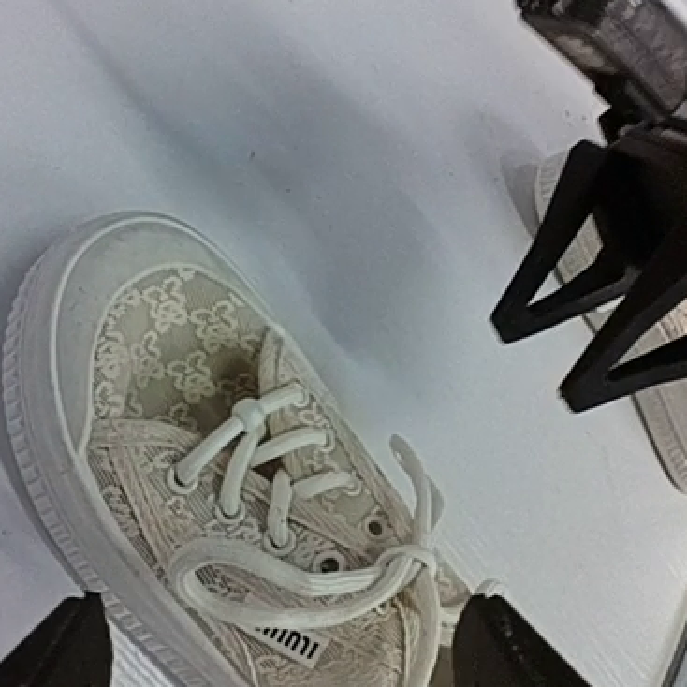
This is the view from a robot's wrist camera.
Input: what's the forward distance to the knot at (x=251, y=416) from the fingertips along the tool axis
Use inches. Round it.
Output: 3in
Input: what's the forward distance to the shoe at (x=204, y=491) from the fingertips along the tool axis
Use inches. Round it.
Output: 3in
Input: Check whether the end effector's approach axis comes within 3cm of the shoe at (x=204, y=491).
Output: No
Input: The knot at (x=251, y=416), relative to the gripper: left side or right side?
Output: Left
